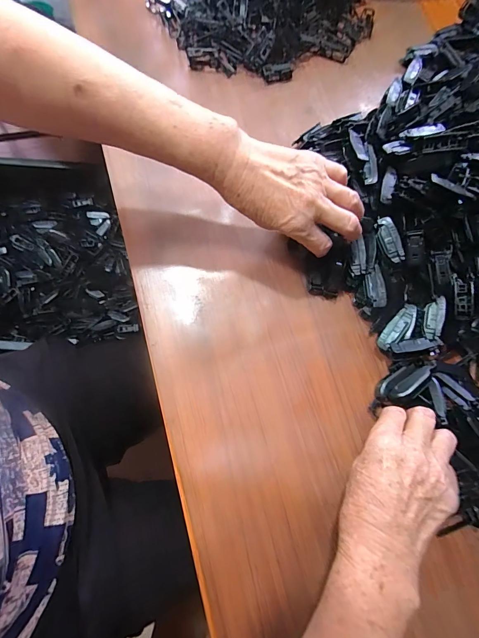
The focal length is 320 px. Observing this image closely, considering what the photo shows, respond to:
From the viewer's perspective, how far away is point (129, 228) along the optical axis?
37.7cm

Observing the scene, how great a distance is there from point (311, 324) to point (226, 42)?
15.45 inches

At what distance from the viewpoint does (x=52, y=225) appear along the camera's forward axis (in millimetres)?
769

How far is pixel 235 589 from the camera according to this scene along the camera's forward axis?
11.47 inches

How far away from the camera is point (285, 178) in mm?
279

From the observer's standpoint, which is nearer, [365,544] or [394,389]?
[365,544]

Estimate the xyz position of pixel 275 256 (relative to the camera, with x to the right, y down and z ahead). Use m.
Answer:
(0.042, -0.074, 0.379)

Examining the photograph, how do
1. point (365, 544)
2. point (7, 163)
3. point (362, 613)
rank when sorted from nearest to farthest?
1. point (362, 613)
2. point (365, 544)
3. point (7, 163)

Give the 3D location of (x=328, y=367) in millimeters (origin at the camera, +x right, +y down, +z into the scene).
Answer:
(98, 53, 355)

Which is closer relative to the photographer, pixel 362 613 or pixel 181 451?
pixel 362 613

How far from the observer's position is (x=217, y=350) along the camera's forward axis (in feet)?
1.141

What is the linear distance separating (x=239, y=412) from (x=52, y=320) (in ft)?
1.908

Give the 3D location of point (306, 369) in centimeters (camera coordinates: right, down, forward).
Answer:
(7.4, 5.5, 35.4)

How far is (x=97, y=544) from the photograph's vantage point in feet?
1.296

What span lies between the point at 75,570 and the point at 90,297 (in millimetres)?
524

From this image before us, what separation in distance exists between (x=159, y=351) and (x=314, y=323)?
17.4 centimetres

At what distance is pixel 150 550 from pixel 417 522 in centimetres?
32.5

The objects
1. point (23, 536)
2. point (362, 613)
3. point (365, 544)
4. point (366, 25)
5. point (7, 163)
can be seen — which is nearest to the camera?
point (362, 613)

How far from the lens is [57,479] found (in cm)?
35.5

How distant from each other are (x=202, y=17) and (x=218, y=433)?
0.533 meters

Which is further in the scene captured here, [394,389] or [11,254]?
[11,254]

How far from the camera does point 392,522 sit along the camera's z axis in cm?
23.5

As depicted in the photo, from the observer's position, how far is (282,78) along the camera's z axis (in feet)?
1.437
